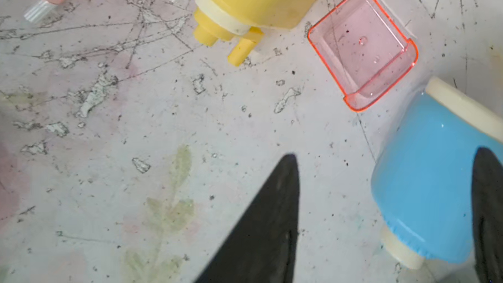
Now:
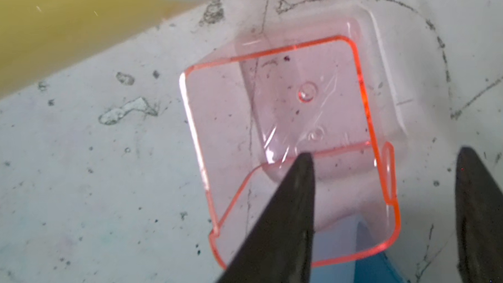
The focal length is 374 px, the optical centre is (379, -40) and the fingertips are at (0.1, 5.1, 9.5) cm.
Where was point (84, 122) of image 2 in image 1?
[268, 118]
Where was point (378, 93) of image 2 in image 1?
[394, 25]
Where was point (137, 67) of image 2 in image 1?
[284, 73]
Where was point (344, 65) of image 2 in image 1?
[373, 20]
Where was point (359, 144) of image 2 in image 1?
[398, 54]
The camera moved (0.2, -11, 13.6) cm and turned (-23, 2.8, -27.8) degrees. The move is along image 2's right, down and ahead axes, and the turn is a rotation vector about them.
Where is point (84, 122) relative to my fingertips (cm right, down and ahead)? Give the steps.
Same point in image 1: (268, 118)
Lens distortion: small
Corrected for the turn = (268, 118) rotated by (23, -2.8, 27.8) degrees = (231, -104)
Parallax in y = -104 - 122 = -226 px
Pixels from centre = -104 - (-40) = -64 px
Depth = (focal length · move down - pixels from centre · move ahead) / parallax = (374 · (-11) - (-64) · 13.6) / (-226) = (-4114 - (-870.4)) / (-226) = -3243.6 / (-226) = 14.4 cm
Right of the camera ≈ -11.4 cm
Down from the camera ≈ 5.8 cm
From the fingertips = (right, down, depth) - fingertips = (-11.4, 5.8, 14.4) - (0.1, 5.1, 9.5) = (-11.5, 0.7, 4.9) cm
Between the fingers? no
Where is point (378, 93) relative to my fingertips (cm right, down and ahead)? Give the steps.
Same point in image 1: (394, 25)
Lens distortion: small
Corrected for the turn = (394, 25) rotated by (23, -2.8, 27.8) degrees = (380, -126)
Parallax in y = -126 - 93 = -219 px
Pixels from centre = -126 - (-40) = -86 px
Depth = (focal length · move down - pixels from centre · move ahead) / parallax = (374 · (-11) - (-86) · 13.6) / (-219) = (-4114 - (-1169.6)) / (-219) = -2944.4 / (-219) = 13.4 cm
Right of the camera ≈ -0.1 cm
Down from the camera ≈ 4.5 cm
From the fingertips = (right, down, depth) - fingertips = (-0.1, 4.5, 13.4) - (0.1, 5.1, 9.5) = (-0.2, -0.6, 3.9) cm
Between the fingers? no
